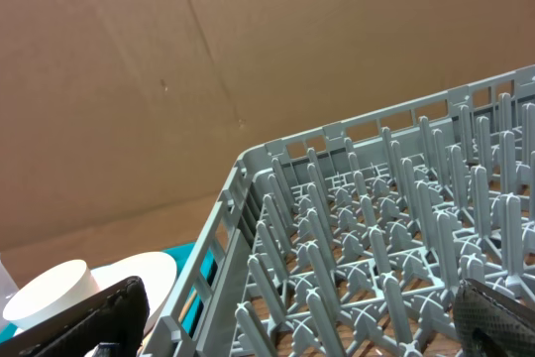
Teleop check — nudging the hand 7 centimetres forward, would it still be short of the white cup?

Yes.

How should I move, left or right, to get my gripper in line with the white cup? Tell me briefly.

For the white cup, it's left.

